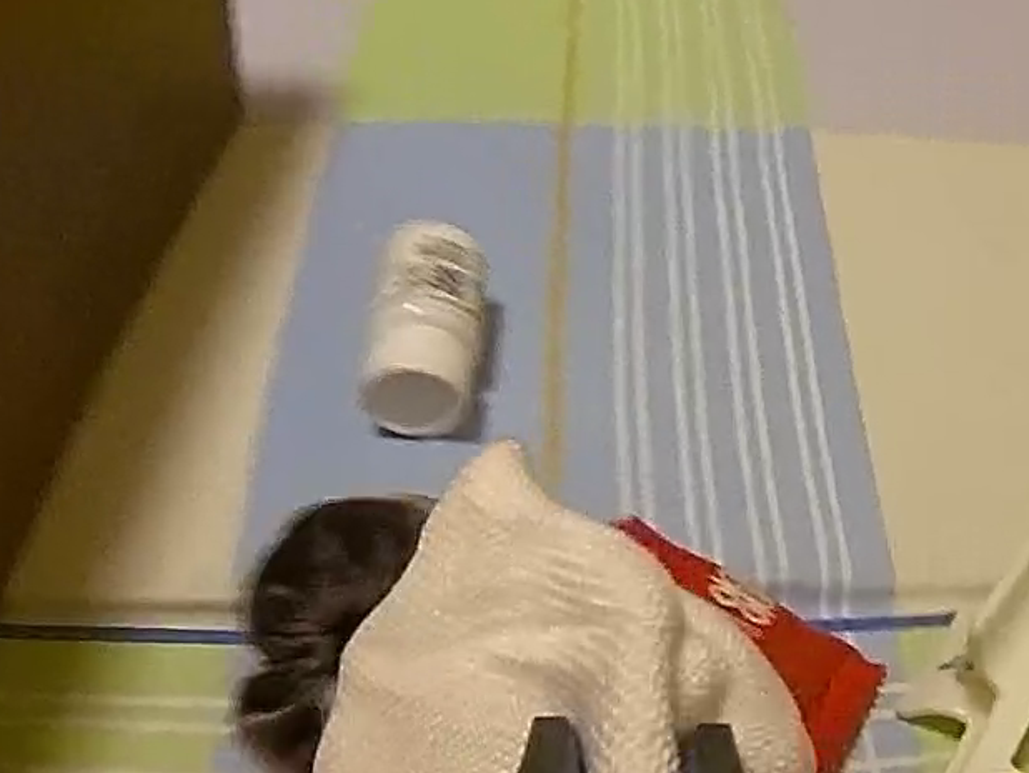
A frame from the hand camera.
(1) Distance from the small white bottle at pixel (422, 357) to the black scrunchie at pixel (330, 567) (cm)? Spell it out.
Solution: six centimetres
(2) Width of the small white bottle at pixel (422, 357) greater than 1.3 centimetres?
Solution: yes
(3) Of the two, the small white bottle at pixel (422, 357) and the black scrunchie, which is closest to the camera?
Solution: the black scrunchie
